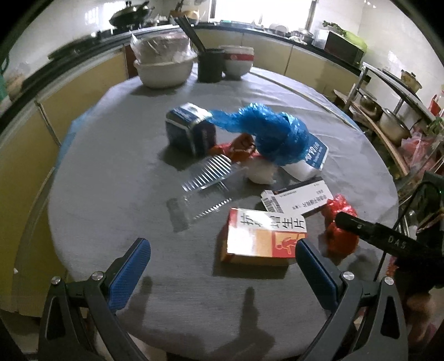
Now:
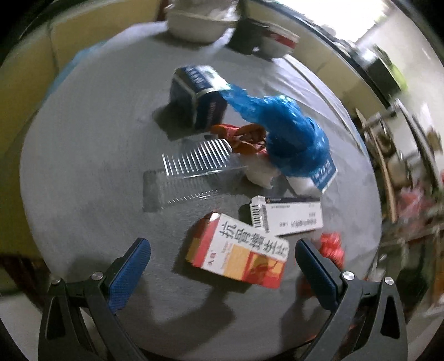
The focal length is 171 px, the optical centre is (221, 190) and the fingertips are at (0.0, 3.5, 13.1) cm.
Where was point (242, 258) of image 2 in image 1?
[267, 238]
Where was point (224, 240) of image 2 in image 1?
[247, 227]
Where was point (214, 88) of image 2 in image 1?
[200, 118]
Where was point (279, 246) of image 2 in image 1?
[295, 220]
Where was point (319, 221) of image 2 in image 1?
[329, 196]
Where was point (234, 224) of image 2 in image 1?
[251, 213]
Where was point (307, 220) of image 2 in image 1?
[316, 198]
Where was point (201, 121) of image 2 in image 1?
[200, 149]
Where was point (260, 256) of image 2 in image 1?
[282, 232]
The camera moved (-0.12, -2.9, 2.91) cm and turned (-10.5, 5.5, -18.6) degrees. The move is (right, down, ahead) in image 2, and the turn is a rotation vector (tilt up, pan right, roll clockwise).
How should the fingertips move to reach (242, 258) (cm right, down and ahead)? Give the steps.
Same point in image 1: (267, 238)
Lens distortion: small
Corrected for the turn = (267, 238) rotated by (10.5, -5.5, 18.6) degrees = (237, 214)
Parallax in y = 214 - 258 = -44 px
Pixels from centre = 214 - 190 = 24 px
Depth = (focal length * move down - pixels from centre * move ahead) / parallax = (171 * (-2.9) - 24 * 2.91) / (-44) = (-495.9 - 69.84) / (-44) = -565.74 / (-44) = 12.9 cm
Right of the camera: about 1.7 cm
Down from the camera: about 5.5 cm
From the fingertips = (right, down, depth) - fingertips = (1.7, 5.5, 12.9) - (0.0, 3.5, 13.1) = (1.7, 2.0, -0.2) cm
Would closing now pinch that exact spot? no
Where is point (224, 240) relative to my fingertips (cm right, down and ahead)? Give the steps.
Same point in image 1: (247, 227)
Lens distortion: small
Corrected for the turn = (247, 227) rotated by (10.5, -5.5, 18.6) degrees = (222, 199)
Parallax in y = 199 - 240 = -41 px
Pixels from centre = 199 - 190 = 9 px
Depth = (focal length * move down - pixels from centre * move ahead) / parallax = (171 * (-2.9) - 9 * 2.91) / (-41) = (-495.9 - 26.19) / (-41) = -522.09 / (-41) = 12.7 cm
Right of the camera = (x - centre x) * depth / focal length = (224 - 221) * 12.7 / 171 = 0.2 cm
Down from the camera = (y - centre y) * depth / focal length = (240 - 190) * 12.7 / 171 = 3.7 cm
From the fingertips = (right, down, depth) - fingertips = (0.2, 3.7, 12.7) - (0.0, 3.5, 13.1) = (0.2, 0.2, -0.4) cm
Would closing now pinch that exact spot? yes
